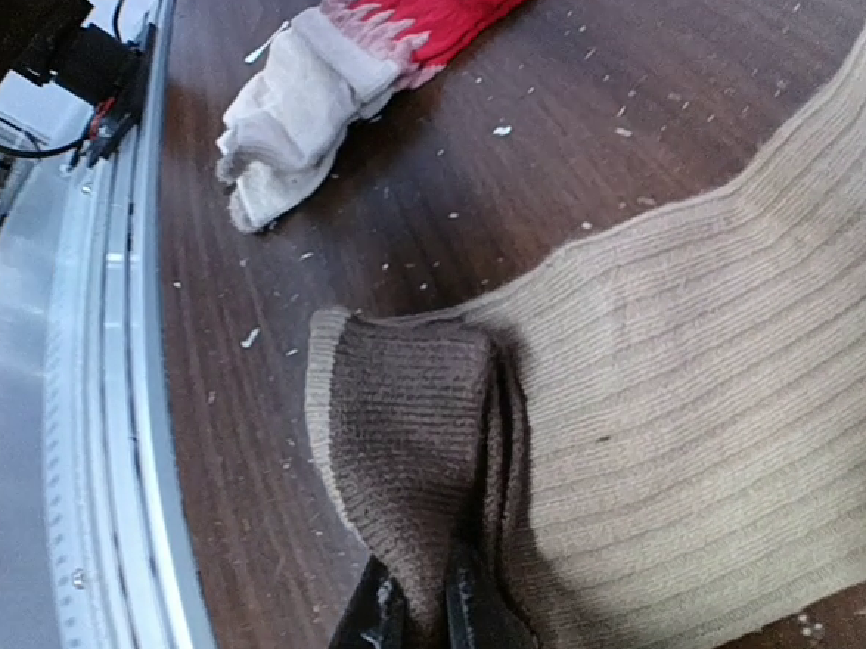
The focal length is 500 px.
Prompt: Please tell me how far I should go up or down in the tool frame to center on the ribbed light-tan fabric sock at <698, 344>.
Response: up 45 mm

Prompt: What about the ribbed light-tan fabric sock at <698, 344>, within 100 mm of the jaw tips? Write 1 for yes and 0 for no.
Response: 1

